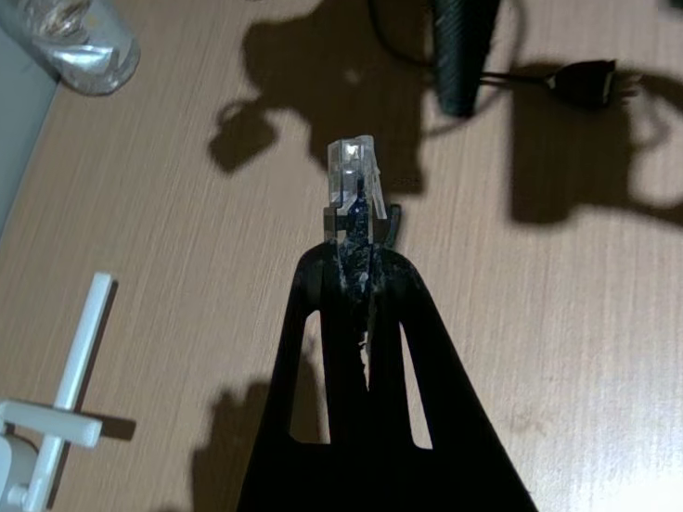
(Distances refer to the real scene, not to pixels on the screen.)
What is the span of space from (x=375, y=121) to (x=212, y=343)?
0.175m

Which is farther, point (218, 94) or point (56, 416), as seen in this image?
point (218, 94)

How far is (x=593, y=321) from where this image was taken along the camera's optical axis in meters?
0.336

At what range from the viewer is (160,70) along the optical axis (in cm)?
44.1

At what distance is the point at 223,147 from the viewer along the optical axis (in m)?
0.410

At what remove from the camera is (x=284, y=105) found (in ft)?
1.356

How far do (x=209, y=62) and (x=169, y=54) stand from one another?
0.034m

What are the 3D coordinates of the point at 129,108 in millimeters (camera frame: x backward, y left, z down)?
(-434, 154, -107)

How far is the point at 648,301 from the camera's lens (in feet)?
1.101

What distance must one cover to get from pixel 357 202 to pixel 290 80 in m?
0.327

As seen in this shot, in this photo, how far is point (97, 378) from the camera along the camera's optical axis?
0.363 meters

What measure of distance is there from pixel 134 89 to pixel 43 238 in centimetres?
12.7

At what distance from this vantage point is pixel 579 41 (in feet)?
1.300

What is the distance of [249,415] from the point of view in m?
0.345

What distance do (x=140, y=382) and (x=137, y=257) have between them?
83mm

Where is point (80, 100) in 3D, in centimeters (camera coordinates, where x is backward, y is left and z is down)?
(-44.5, 19.5, -11.6)

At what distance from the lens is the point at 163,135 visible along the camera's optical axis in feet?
1.381

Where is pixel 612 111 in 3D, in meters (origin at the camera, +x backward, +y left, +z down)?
(-0.376, -0.161, -0.086)

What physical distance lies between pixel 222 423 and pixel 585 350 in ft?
0.675

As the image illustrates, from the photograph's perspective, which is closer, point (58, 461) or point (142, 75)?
point (58, 461)
